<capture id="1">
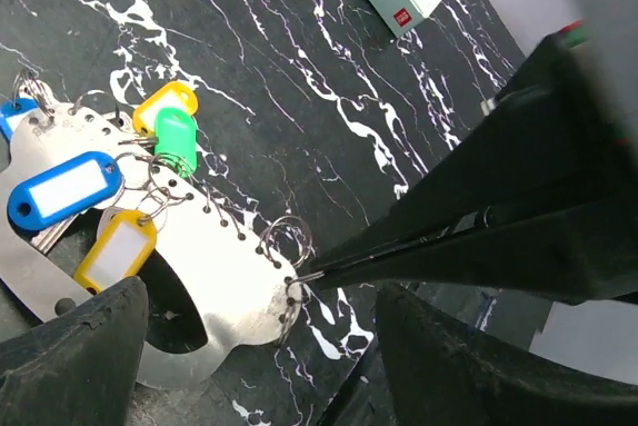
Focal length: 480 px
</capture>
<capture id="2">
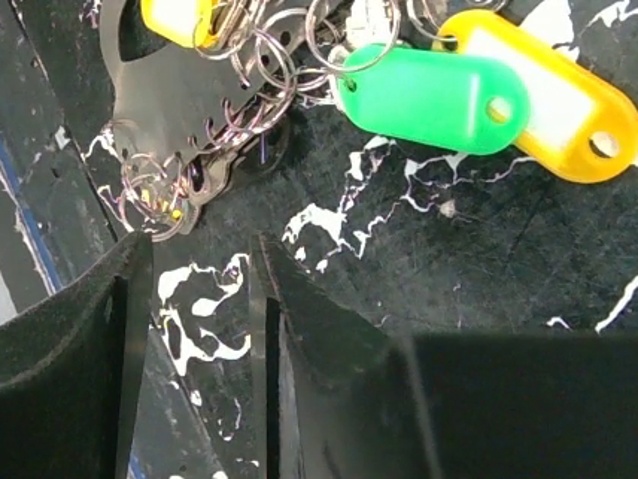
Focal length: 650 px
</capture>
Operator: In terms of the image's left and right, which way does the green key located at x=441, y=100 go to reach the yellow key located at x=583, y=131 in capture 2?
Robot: right
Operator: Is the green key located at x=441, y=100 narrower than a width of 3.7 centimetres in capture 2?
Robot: yep
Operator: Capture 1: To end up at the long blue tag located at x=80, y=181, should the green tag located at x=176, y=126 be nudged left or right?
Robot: left
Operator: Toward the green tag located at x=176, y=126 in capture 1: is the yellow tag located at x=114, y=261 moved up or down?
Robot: up
